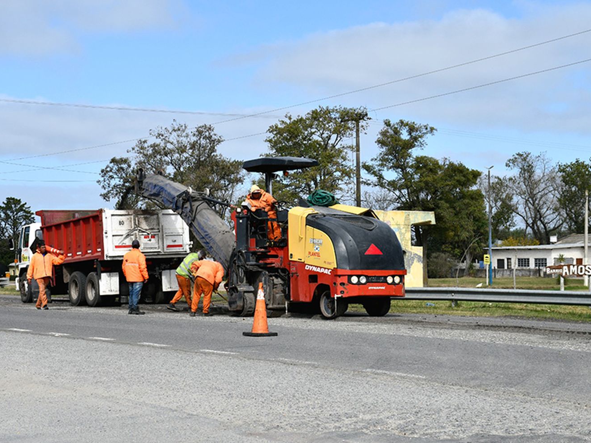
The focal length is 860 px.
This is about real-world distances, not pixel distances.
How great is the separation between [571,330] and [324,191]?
23.6 feet

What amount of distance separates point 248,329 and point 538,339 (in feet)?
16.8

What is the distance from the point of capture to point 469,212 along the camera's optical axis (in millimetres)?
61437

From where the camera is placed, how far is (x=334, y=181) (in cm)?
4854

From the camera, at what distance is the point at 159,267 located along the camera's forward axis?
2496 cm

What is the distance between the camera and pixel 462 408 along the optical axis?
7.64 metres

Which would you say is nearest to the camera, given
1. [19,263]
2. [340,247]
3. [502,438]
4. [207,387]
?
[502,438]

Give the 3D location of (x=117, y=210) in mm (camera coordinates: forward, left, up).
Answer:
(24474, 5083, 314)

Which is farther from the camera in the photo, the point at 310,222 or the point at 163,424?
the point at 310,222

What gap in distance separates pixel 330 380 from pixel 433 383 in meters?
1.10

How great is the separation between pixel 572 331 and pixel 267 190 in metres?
8.91

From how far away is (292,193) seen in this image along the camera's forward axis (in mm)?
48256

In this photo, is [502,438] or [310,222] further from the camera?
[310,222]

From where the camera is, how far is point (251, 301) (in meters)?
18.8

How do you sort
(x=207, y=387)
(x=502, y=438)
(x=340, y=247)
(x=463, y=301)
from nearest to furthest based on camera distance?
1. (x=502, y=438)
2. (x=207, y=387)
3. (x=340, y=247)
4. (x=463, y=301)

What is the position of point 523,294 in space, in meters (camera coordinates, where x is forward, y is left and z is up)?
(19.40, -5.20, -1.67)

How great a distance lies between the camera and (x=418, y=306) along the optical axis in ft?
75.1

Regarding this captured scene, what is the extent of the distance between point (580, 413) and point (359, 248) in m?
9.94

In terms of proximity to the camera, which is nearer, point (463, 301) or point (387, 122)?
point (463, 301)

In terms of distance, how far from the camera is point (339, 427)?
6.98 meters

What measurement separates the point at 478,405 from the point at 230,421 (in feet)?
7.53

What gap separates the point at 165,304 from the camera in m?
25.2

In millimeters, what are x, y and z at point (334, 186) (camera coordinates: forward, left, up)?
(48538, -2218, 1975)
